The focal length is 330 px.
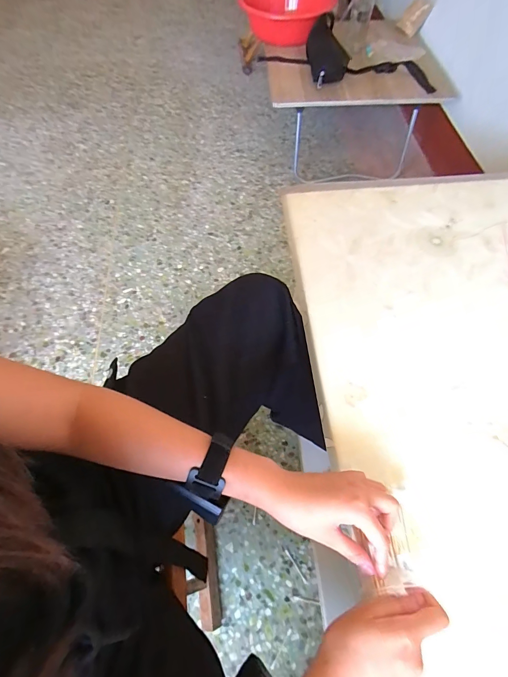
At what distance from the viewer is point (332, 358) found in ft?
1.464

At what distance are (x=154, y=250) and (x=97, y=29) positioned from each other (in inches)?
71.74

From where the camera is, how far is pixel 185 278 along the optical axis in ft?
3.308

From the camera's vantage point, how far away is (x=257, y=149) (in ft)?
4.448

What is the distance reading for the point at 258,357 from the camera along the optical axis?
494 mm

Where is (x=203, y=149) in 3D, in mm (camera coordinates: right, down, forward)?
(-203, -765, 1336)

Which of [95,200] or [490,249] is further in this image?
[95,200]

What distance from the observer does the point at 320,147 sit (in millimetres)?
1359

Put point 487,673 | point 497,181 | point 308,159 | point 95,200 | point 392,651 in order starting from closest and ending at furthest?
point 392,651 < point 487,673 < point 497,181 < point 95,200 < point 308,159

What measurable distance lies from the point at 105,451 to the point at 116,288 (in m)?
0.784

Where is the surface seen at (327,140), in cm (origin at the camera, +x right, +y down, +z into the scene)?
(29.8, -80.5, 134.2)

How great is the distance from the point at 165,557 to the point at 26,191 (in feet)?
4.450

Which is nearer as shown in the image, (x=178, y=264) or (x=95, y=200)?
(x=178, y=264)

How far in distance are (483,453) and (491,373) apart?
4.30 inches

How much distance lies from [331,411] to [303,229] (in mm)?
302

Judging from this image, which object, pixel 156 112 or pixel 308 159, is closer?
pixel 308 159

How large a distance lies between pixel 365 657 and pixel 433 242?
1.762 feet

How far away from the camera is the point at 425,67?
1.144 metres

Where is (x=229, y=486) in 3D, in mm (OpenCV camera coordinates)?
(-23, 139, 309)

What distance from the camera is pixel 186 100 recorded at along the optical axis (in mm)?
1524

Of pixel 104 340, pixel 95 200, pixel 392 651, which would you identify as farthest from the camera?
pixel 95 200

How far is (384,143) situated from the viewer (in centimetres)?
120.3

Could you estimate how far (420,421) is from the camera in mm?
409
